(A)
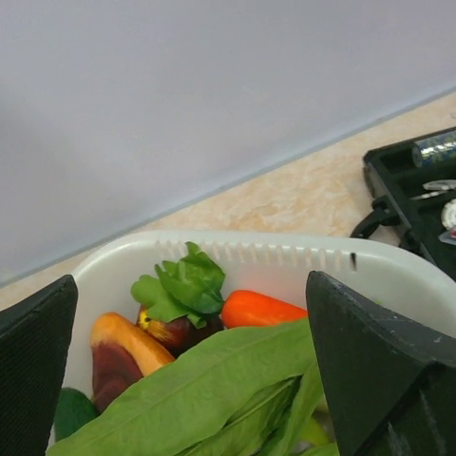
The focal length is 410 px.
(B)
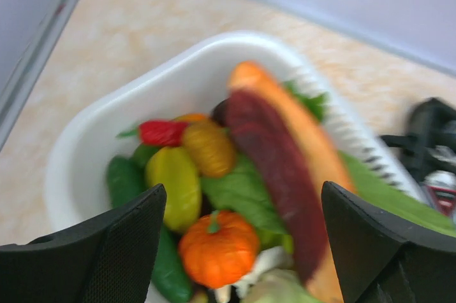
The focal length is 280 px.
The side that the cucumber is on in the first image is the left.
